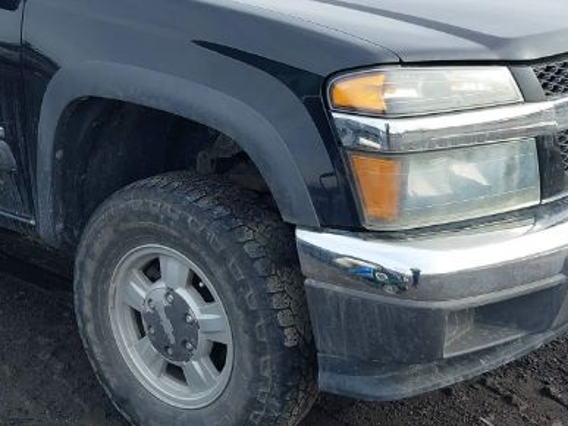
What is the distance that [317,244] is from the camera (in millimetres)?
2635

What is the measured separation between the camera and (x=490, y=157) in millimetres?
2698

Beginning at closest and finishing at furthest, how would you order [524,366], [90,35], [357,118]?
1. [357,118]
2. [90,35]
3. [524,366]

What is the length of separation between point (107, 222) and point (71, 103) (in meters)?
0.37

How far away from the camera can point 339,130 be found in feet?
8.45

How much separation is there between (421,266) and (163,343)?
2.94ft

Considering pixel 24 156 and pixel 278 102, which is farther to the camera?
pixel 24 156

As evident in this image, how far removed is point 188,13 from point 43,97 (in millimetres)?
605

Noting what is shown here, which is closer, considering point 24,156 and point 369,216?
point 369,216

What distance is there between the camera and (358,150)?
2.56m

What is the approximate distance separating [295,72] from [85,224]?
40.9 inches

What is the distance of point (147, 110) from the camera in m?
3.19

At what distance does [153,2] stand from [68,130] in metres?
0.52

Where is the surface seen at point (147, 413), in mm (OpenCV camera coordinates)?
(-402, 585, 3152)

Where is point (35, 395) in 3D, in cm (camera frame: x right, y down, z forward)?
(-82, 60, 350)

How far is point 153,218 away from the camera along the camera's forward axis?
2934 millimetres

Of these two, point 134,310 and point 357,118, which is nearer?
point 357,118

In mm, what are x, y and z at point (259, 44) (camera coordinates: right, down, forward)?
(-63, -431, 2706)

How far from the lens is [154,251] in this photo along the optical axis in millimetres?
3019

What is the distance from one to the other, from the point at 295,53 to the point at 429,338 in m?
0.76

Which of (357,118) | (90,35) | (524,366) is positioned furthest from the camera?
(524,366)

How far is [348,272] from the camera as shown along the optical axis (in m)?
2.60

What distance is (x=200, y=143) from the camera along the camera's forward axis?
10.9 feet
